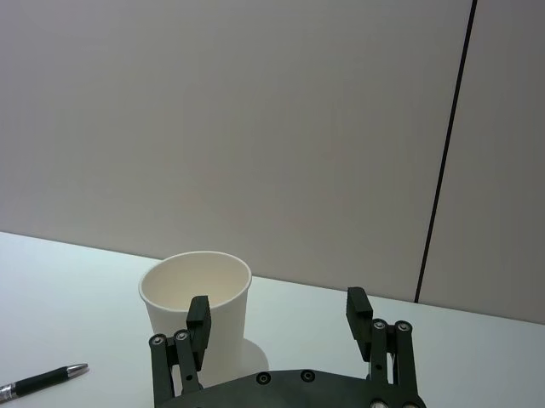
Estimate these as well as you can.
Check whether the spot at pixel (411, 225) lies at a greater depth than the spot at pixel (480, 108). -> yes
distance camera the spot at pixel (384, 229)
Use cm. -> 40.2 cm
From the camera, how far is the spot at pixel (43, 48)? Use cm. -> 44.3 cm
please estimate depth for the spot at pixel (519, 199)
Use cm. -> 34.8 cm
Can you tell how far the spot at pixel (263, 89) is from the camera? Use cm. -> 38.6 cm
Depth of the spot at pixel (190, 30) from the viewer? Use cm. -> 38.5 cm
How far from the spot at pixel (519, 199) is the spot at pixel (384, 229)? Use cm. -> 13.9 cm
